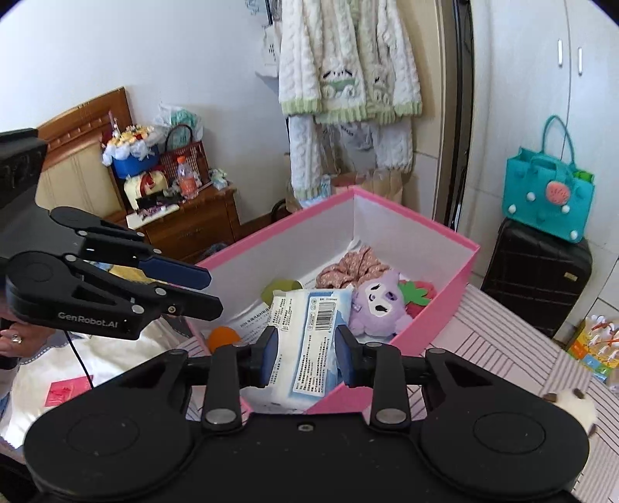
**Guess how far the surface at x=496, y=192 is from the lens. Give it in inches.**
34.6in

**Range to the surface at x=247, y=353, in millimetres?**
101mm

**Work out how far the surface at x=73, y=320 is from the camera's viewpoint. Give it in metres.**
0.106m

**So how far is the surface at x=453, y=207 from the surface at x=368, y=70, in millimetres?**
647mm

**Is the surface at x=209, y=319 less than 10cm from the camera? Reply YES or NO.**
NO

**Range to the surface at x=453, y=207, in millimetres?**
1079mm

